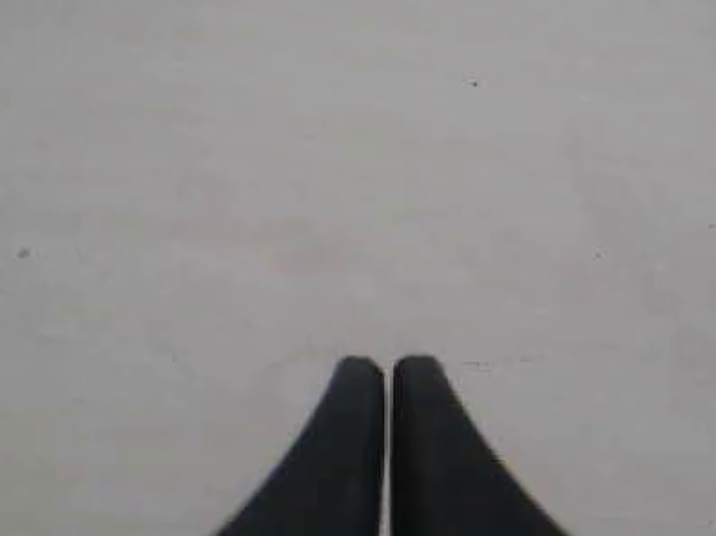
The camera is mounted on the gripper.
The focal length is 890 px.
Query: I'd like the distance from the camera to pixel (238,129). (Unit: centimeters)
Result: I'd estimate 46.0 centimeters.
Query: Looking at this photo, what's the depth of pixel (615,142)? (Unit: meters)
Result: 0.485 meters or so.
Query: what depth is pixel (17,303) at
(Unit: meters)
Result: I'd say 0.356 meters.
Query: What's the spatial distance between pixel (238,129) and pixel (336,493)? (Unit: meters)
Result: Just about 0.392 meters.
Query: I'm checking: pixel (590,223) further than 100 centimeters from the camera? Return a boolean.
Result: false
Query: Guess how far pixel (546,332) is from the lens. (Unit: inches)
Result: Roughly 14.5 inches.
